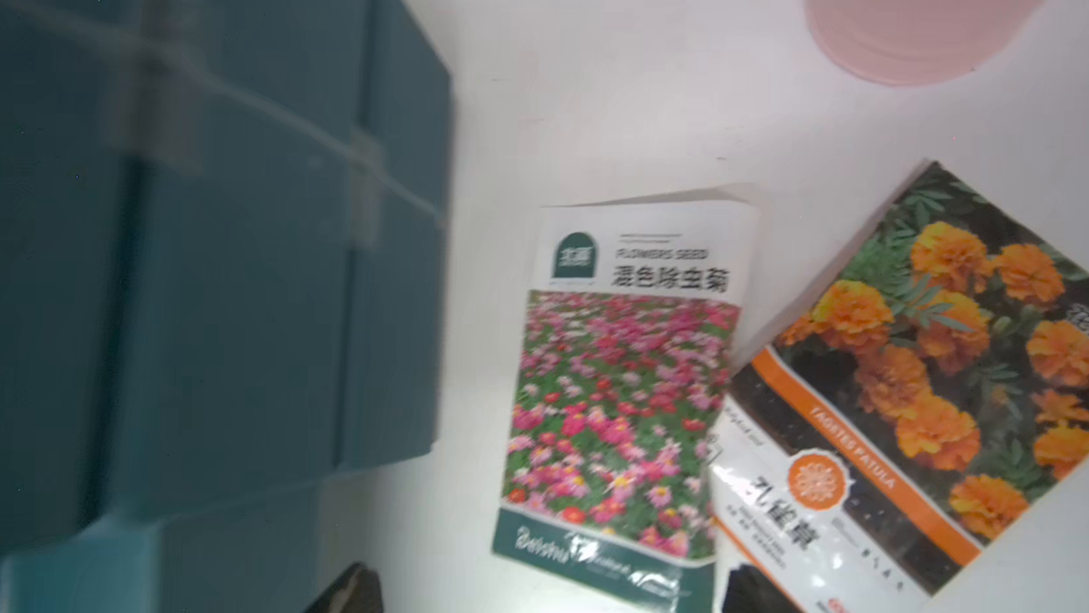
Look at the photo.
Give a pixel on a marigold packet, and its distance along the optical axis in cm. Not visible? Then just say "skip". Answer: (945, 368), 18.2cm
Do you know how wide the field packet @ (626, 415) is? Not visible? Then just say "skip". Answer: 9.6cm
